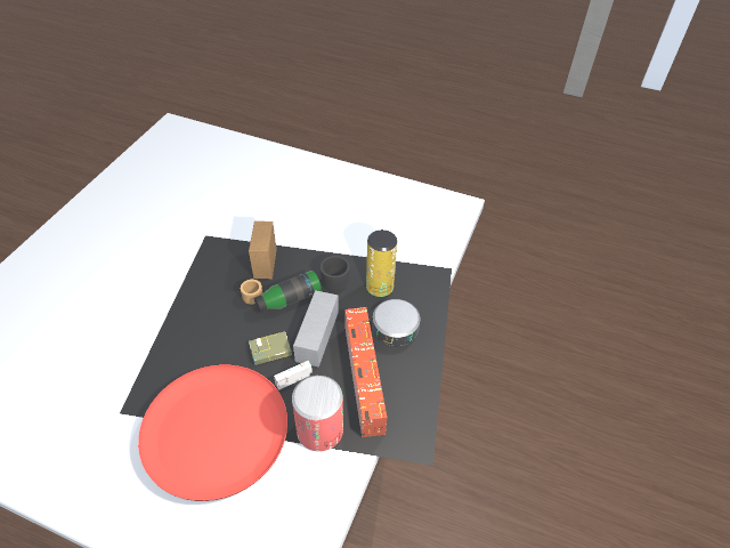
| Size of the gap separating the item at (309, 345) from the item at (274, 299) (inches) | 0.7 |
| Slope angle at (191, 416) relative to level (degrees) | 0 |
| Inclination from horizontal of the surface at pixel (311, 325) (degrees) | 0 |
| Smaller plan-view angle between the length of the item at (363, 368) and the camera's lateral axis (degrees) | 82 |
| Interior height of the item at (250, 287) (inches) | 0.9 |
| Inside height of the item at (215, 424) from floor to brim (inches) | 0.7 |
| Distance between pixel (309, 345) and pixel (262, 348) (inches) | 3.7 |
